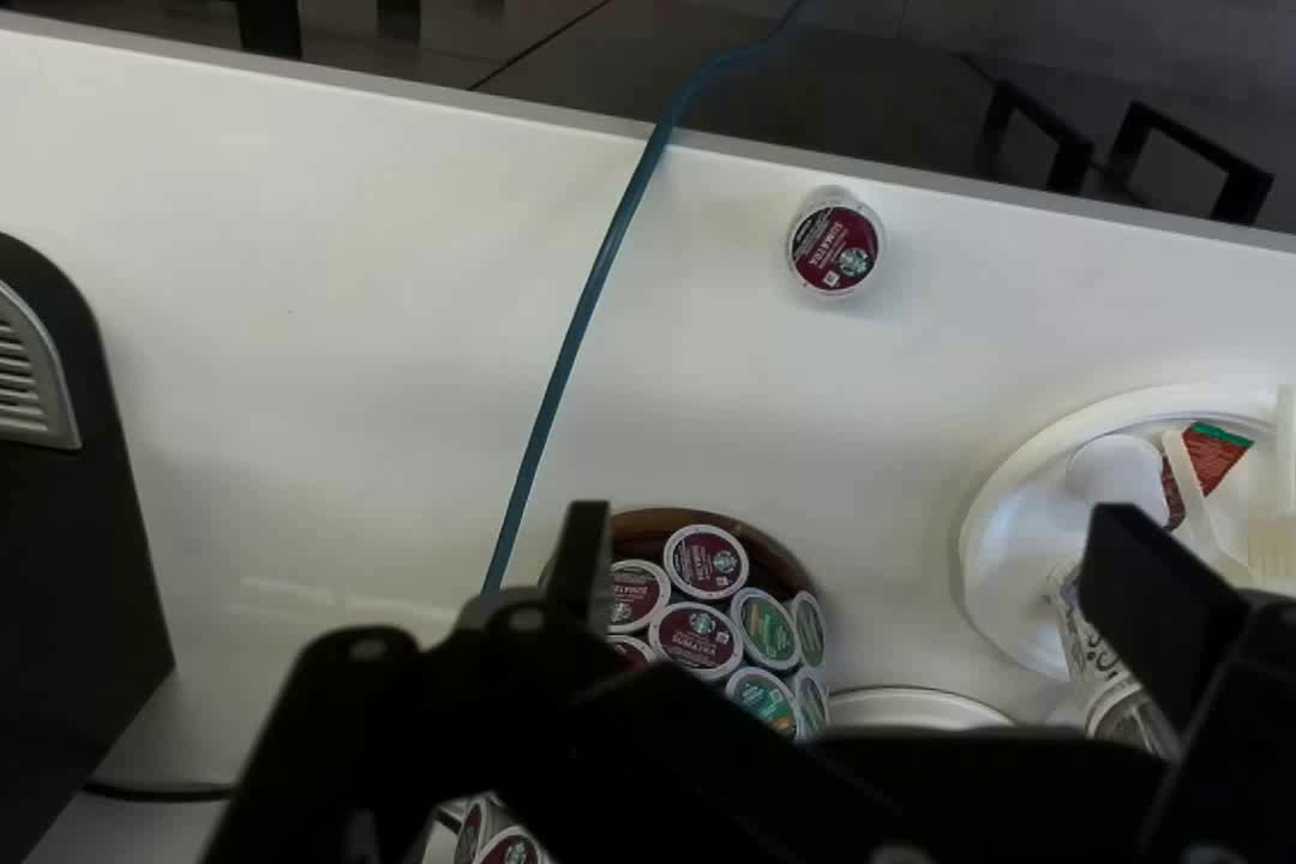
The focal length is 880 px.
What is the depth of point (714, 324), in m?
0.46
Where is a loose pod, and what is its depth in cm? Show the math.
Location: (837, 249)
Edge pixels: (809, 291), (863, 202)
Size in the image = sqrt((863 - 809)^2 + (291 - 202)^2) = 104 px
Real size: about 4.9 cm
Distance = focal length * real size / size in the image = 880 * 4.9 / 104 = 41.5 cm
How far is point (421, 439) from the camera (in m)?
0.50
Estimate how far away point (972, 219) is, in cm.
41.8
